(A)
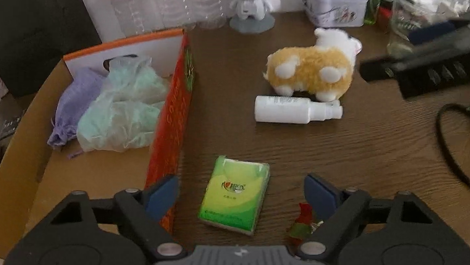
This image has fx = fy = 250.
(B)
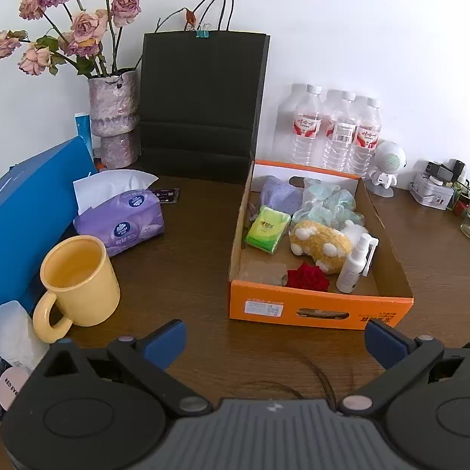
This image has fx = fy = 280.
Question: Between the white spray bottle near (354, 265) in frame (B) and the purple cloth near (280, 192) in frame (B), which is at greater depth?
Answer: The purple cloth is further away.

